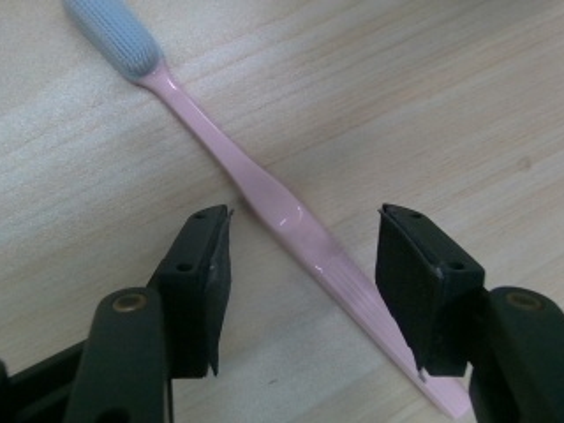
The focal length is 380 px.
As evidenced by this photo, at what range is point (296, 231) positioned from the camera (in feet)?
0.400

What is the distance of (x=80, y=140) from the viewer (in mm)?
100

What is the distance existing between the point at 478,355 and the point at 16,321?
113mm

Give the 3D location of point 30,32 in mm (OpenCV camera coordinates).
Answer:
(-63, -45, 93)

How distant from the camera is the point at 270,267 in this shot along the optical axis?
0.122m

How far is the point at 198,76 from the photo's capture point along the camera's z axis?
0.107 meters

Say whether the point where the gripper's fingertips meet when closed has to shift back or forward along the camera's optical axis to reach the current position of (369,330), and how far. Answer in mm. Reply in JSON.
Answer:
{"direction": "forward", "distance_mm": 23}

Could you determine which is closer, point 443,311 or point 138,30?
point 443,311

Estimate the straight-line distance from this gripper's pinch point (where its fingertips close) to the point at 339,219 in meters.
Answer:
0.019

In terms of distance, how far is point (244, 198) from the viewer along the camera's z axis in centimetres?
11.6

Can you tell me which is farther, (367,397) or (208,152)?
(367,397)

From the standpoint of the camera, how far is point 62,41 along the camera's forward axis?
0.095 m

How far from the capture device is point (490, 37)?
0.135m

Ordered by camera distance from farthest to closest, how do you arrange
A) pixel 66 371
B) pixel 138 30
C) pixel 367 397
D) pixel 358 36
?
pixel 367 397 → pixel 358 36 → pixel 138 30 → pixel 66 371

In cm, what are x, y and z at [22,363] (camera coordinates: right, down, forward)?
(-7.3, 4.3, 10.3)

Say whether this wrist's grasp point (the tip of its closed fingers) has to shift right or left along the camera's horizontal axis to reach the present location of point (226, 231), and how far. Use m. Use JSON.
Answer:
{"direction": "left", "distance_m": 0.020}

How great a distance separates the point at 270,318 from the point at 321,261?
25 millimetres

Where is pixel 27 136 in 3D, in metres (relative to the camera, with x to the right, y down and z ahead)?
(-0.066, -0.019, 0.096)

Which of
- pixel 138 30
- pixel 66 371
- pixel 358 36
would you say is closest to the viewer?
pixel 66 371

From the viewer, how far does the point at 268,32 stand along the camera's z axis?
11.1cm

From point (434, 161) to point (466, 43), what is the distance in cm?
4.1

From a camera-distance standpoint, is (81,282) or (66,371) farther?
(81,282)

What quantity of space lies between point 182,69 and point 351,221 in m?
0.070

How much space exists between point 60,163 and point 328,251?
0.083m

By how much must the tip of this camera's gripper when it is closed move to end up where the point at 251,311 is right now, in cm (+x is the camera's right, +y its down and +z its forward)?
(-1.6, 2.5, 0.9)

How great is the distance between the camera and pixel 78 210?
102 mm

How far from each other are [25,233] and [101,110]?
0.039m
